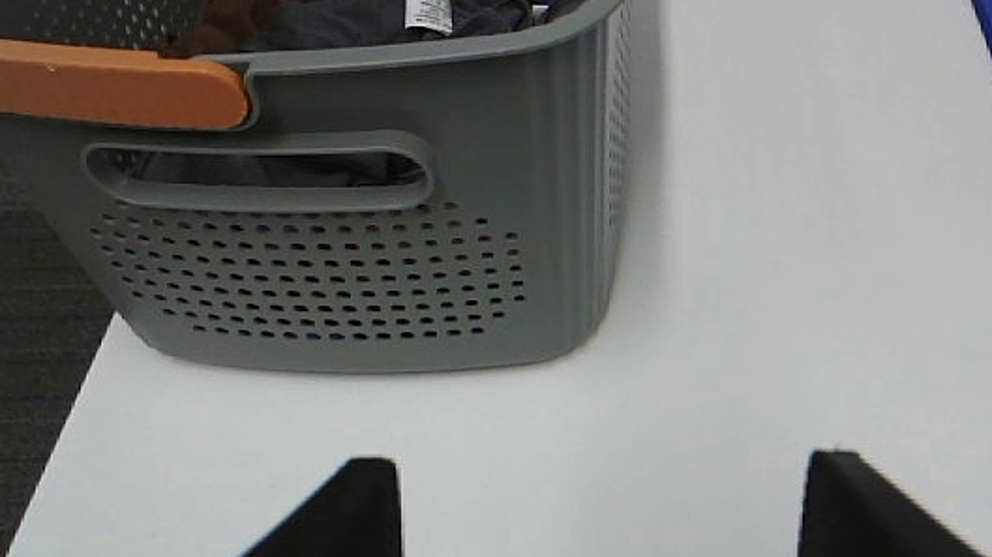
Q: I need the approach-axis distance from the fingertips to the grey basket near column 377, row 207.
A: Roughly 21.8 centimetres.
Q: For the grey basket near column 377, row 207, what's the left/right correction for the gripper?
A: Left: 7.5 centimetres.
